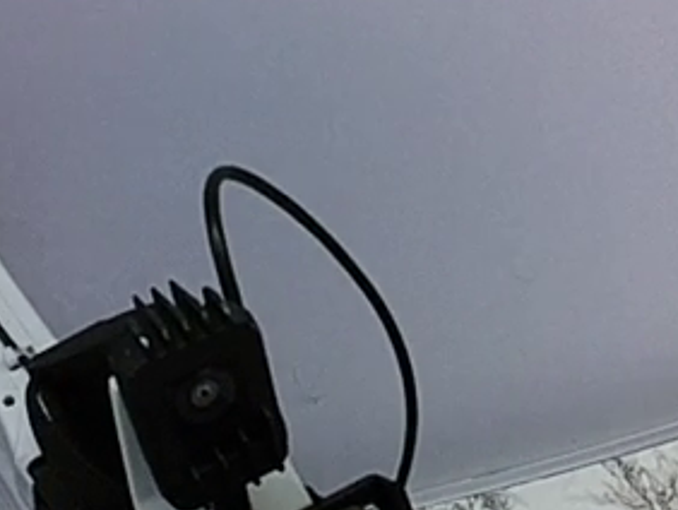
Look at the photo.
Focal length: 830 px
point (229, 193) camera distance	60.2 centimeters
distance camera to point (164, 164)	58.6 centimeters
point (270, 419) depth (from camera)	20.4 centimeters
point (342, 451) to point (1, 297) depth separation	29.6 centimeters
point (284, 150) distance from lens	59.7 centimeters
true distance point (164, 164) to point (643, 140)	38.0 centimeters
